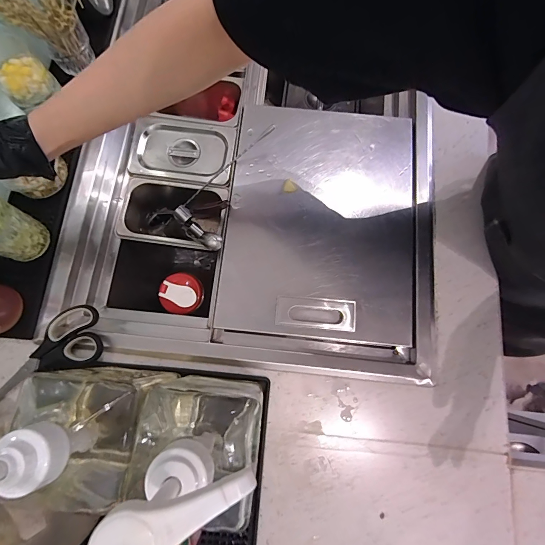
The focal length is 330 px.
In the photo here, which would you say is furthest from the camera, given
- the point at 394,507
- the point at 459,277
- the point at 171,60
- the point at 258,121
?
the point at 258,121

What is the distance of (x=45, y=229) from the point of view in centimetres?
44.7

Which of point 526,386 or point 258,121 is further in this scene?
point 526,386

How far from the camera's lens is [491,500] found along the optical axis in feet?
1.27

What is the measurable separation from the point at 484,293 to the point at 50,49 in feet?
2.28

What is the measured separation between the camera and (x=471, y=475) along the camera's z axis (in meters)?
0.40

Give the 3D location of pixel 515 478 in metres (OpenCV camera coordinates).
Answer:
(0.293, 0.248, 0.393)

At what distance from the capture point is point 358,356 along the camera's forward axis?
1.458 ft

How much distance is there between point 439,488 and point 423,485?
0.02m

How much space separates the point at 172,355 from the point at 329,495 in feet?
0.85

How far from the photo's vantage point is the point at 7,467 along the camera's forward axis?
0.651ft

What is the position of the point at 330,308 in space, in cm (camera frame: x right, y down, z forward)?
(8.0, 5.0, 44.7)

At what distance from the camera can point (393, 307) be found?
0.44 m

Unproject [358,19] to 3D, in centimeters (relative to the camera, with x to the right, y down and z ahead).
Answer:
(6.5, -19.1, 24.5)

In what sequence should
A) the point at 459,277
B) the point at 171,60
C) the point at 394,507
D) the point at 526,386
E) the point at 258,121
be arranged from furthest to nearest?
the point at 526,386 → the point at 258,121 → the point at 459,277 → the point at 394,507 → the point at 171,60

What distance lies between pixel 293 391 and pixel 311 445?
6.6 centimetres

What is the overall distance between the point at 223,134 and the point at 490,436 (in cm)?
56.9

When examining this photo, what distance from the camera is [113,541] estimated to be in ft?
0.45

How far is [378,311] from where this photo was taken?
0.44 metres

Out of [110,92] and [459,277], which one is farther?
[459,277]

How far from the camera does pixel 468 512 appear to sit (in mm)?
385

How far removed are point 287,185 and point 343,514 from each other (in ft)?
1.41

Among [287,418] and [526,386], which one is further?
[526,386]
